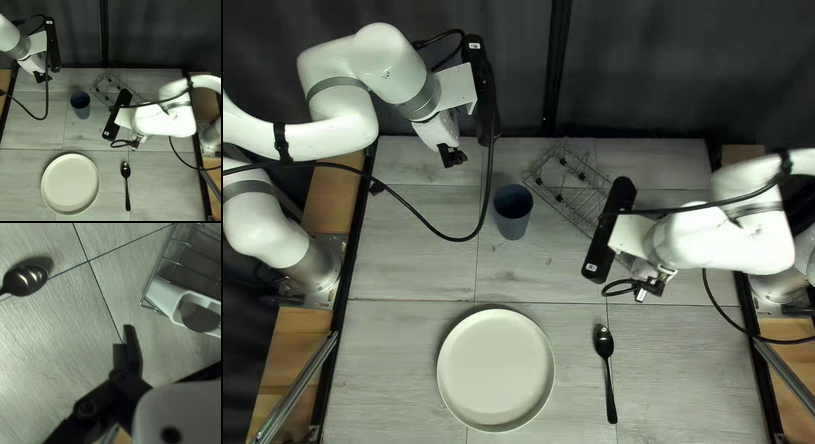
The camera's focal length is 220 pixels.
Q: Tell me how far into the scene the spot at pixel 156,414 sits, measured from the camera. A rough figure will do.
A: 3 inches.
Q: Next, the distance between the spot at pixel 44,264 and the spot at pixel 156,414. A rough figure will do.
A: 11 inches.
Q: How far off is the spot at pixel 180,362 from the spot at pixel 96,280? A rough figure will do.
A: 10 inches.
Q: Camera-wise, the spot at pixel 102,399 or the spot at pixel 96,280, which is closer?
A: The spot at pixel 102,399.
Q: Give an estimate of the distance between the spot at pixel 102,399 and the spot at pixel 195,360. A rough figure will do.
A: 16 inches.
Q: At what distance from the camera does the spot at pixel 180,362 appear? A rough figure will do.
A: 18 inches.
